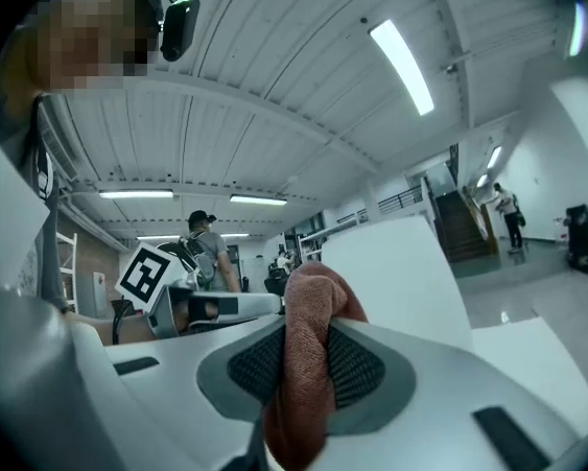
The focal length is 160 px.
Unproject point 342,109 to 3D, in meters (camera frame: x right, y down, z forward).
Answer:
(0.590, -1.653, 1.684)

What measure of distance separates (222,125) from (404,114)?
100.16 inches

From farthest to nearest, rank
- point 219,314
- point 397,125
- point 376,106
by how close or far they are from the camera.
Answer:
point 397,125, point 376,106, point 219,314

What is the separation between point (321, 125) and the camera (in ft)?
6.40

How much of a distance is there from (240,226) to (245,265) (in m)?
1.42

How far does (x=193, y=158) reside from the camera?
2.10 metres

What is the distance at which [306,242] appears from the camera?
442.5cm

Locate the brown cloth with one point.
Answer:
(304, 385)

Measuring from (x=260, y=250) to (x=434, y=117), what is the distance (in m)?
5.62

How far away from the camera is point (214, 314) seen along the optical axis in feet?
0.50

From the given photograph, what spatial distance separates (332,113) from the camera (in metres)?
1.75

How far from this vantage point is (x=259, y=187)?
3.33m

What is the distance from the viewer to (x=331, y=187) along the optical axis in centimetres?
383.6

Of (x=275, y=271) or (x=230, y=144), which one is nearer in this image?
(x=230, y=144)

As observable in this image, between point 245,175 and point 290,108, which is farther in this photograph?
point 245,175

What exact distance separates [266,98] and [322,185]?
2.46 meters

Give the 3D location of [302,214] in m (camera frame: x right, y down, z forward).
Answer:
(0.256, -0.653, 4.874)

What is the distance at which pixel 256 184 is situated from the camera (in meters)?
3.18
